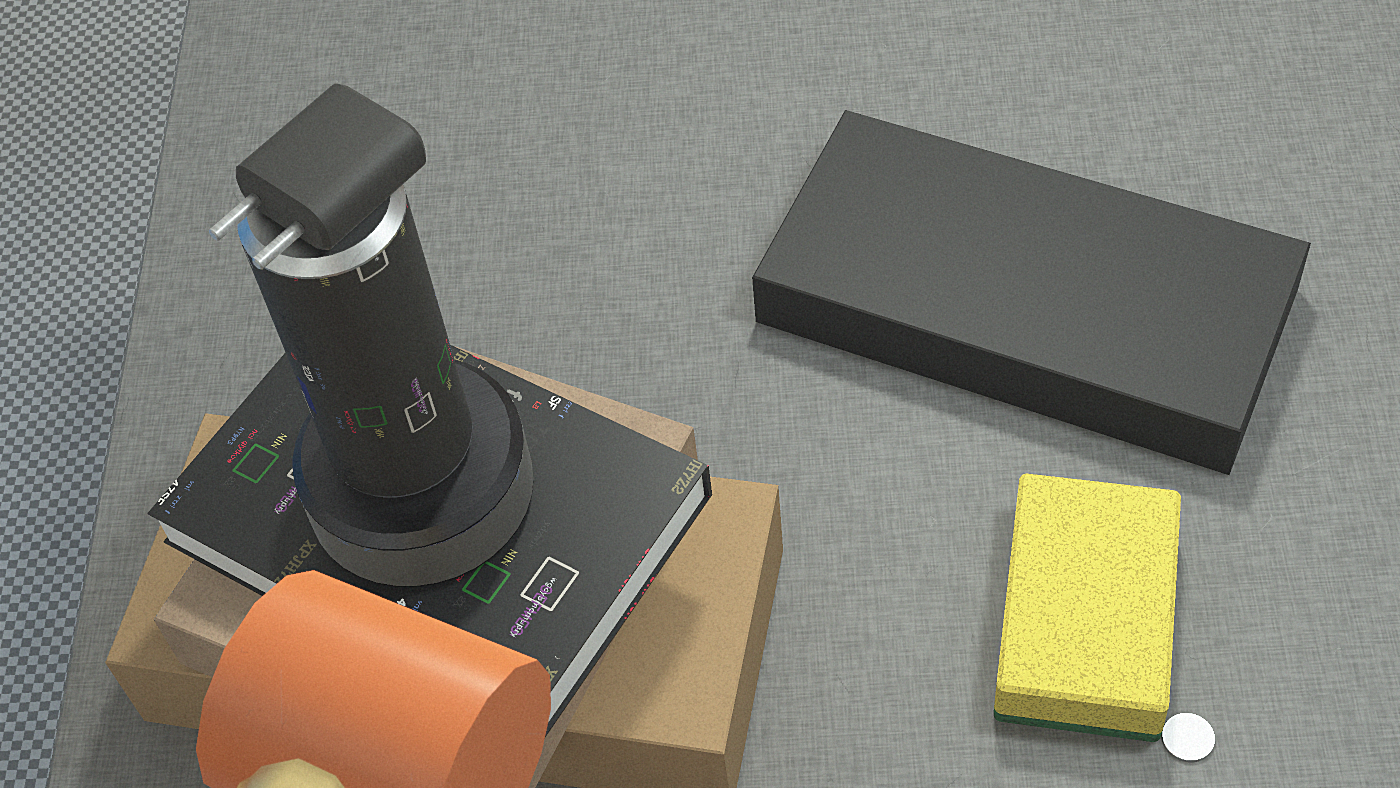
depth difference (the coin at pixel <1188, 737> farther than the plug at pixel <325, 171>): 198 mm
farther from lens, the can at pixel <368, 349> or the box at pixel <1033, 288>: the box
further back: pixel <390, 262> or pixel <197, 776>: pixel <197, 776>
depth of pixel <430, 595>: 734 mm
